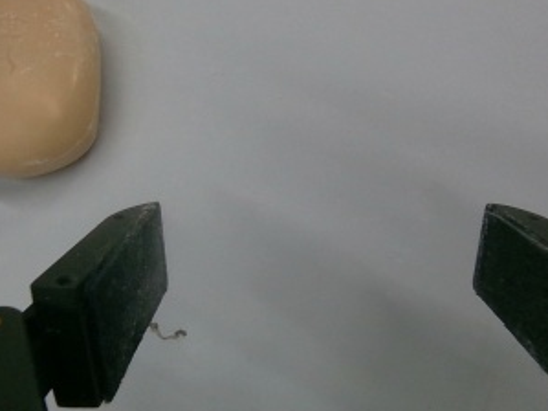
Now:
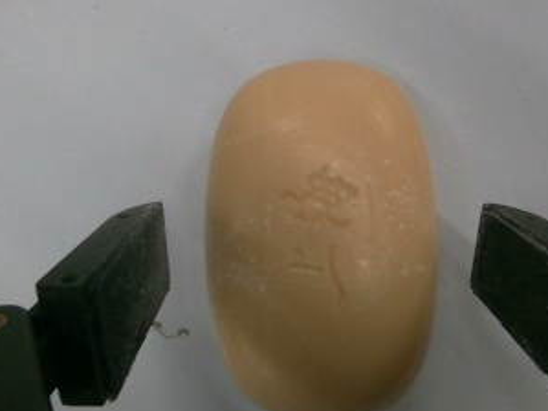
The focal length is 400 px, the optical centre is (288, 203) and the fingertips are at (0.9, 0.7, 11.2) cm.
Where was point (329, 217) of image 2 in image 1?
[10, 35]
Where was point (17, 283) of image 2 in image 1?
out of view
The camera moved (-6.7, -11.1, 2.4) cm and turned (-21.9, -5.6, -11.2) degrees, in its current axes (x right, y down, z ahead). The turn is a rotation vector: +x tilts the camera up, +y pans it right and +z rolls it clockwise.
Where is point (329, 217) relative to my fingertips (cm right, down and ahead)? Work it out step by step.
Same point in image 1: (10, 35)
Lens distortion: small
Without the rotation = (10, 35) rotated by (21.9, 5.6, 11.2) degrees = (51, -238)
Disparity in y = -238 - 217 = -455 px
Pixels from centre = -238 - 203 = -441 px
Depth = (focal length * move down - pixels from centre * move ahead) / disparity = (400 * (-11.1) - (-441) * 2.4) / (-455) = (-4440 - (-1058.4)) / (-455) = -3381.6 / (-455) = 7.4 cm
Right of the camera = (x - centre x) * depth / focal length = (329 - 288) * 7.4 / 400 = 0.8 cm
Down from the camera = (y - centre y) * depth / focal length = (217 - 203) * 7.4 / 400 = 0.3 cm
Offset = (right, down, depth) - fingertips = (0.8, 0.3, 7.4) - (0.9, 0.7, 11.2) = (-0.1, -0.4, -3.8) cm
Is that point where the fingertips would close? maybe
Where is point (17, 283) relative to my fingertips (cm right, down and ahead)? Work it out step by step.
Same point in image 1: out of view, so can't triangulate
Depth by eye ~ 12.3 cm
Right of the camera = (x - centre x) * depth / focal length = (17 - 288) * 12.3 / 400 = -8.3 cm
Down from the camera = (y - centre y) * depth / focal length = (283 - 203) * 12.3 / 400 = 2.5 cm
Offset = (right, down, depth) - fingertips = (-8.3, 2.5, 12.3) - (0.9, 0.7, 11.2) = (-9.2, 1.8, 1.1) cm
Is that point where the fingertips would close? no
